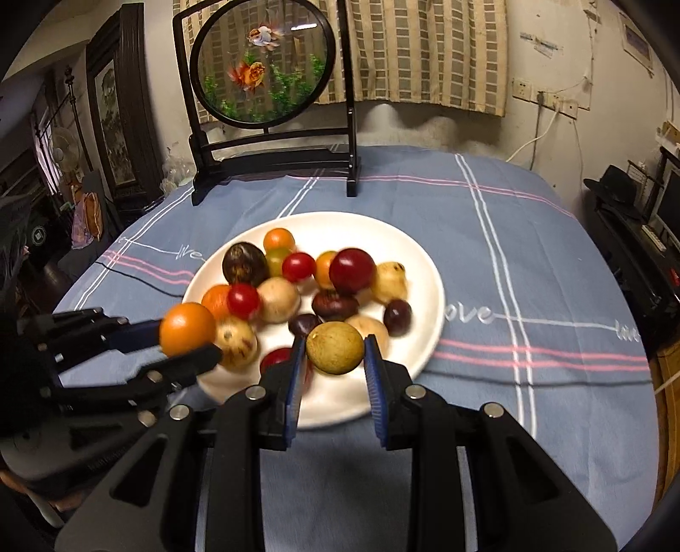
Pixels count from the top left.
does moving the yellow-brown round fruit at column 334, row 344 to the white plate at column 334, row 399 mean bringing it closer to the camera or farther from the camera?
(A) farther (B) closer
(A)

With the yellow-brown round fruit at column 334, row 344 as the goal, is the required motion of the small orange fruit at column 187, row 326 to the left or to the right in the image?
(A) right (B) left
(A)

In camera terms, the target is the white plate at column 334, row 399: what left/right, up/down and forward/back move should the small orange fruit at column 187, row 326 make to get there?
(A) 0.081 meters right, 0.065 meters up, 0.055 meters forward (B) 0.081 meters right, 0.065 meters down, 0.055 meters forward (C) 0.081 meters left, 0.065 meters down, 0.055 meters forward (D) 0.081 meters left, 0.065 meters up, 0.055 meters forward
(B)

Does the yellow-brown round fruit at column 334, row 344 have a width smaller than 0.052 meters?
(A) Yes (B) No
(A)

